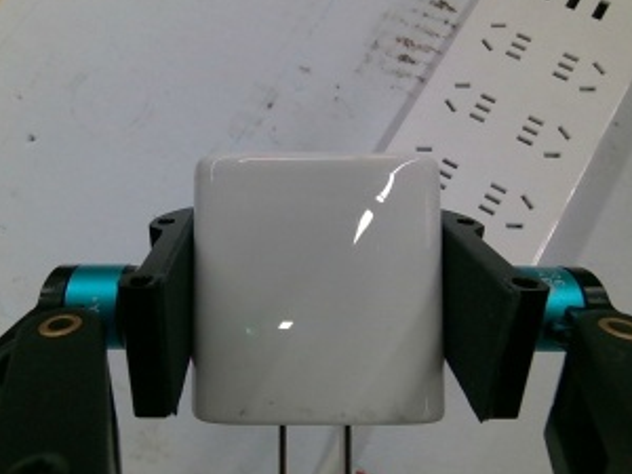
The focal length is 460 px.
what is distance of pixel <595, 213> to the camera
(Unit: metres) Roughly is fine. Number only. 0.25
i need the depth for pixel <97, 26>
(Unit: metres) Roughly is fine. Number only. 0.29
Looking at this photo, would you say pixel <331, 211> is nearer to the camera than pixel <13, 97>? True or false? true
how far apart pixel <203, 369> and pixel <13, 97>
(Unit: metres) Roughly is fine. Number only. 0.28
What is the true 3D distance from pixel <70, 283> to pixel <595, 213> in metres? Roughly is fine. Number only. 0.26
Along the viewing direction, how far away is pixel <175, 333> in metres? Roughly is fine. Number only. 0.08
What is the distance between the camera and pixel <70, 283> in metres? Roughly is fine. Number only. 0.08
